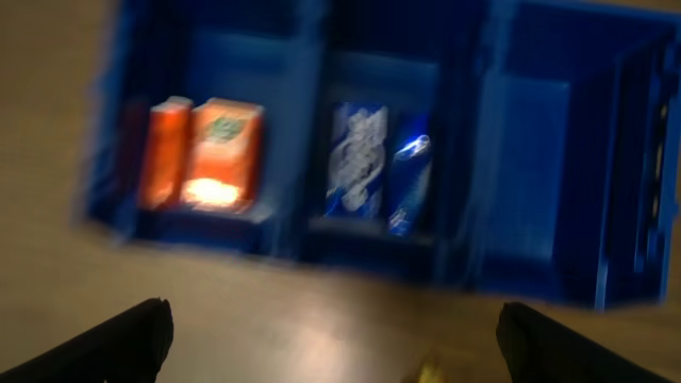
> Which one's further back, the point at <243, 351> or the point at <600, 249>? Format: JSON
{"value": "point at <243, 351>"}
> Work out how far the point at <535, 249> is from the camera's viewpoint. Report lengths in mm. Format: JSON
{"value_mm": 254}
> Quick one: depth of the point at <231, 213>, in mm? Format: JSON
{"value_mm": 237}
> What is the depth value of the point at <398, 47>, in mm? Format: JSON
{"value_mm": 247}
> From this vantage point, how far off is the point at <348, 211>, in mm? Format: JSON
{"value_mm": 235}
